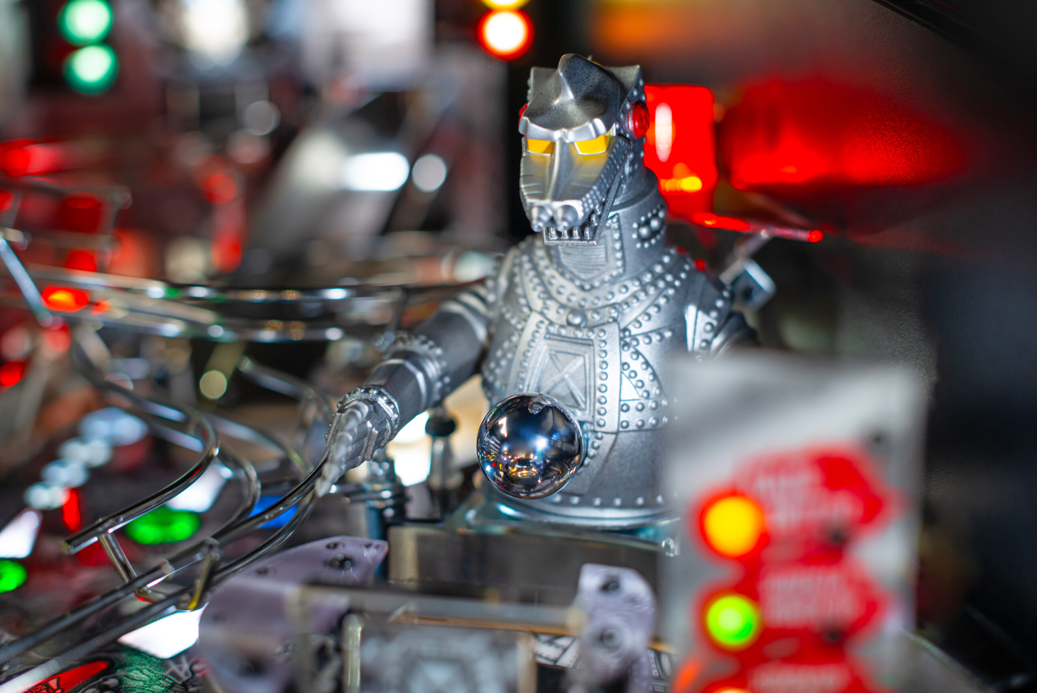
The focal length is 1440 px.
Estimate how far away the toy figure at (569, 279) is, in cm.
37.7
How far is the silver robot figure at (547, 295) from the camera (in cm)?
37.7
